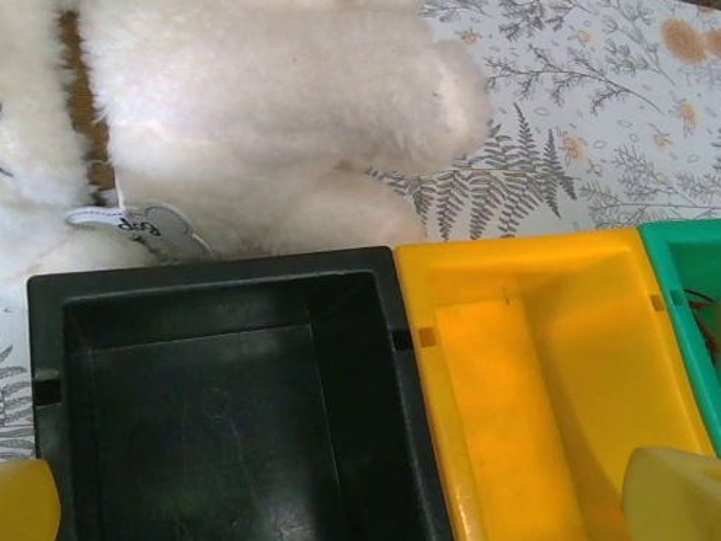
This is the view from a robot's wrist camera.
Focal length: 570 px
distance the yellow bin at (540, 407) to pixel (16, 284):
0.246 m.
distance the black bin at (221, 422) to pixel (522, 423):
0.150 m.
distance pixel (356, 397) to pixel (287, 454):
0.048 m.
